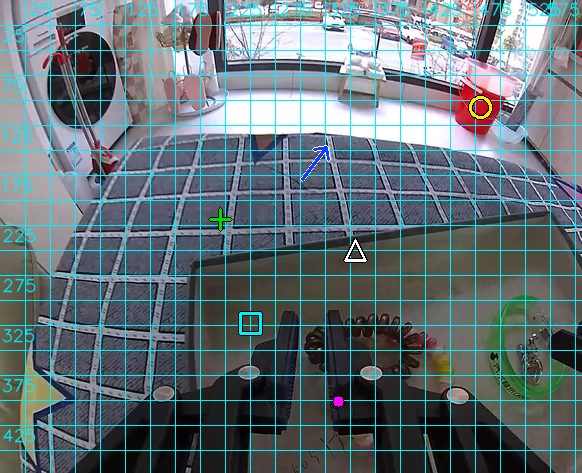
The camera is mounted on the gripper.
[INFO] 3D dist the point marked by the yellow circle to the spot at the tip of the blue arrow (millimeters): 1671
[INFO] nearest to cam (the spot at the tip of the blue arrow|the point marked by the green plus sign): point marked by the green plus sign
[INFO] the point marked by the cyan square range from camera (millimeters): 131
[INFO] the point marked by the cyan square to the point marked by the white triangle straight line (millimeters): 67
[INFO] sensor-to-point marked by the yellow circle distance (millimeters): 1270
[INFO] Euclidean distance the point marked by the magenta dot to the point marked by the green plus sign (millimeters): 146
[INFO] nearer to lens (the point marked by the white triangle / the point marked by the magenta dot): point marked by the magenta dot
